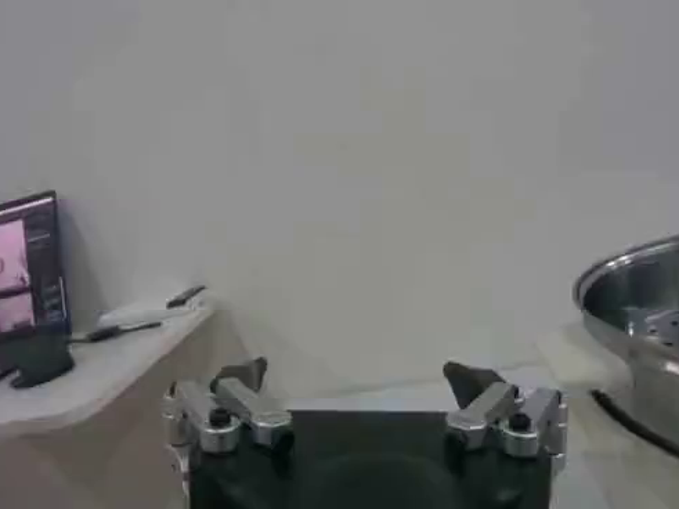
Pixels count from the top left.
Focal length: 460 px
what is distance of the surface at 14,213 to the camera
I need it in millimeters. 832 mm, roughly.
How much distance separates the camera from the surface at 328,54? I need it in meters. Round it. Estimated at 0.70 m.
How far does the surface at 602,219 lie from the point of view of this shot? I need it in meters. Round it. 0.68 m.
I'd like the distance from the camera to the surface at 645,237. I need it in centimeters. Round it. About 67 cm.
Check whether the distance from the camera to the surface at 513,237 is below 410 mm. No
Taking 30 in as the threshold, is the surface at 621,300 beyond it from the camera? No
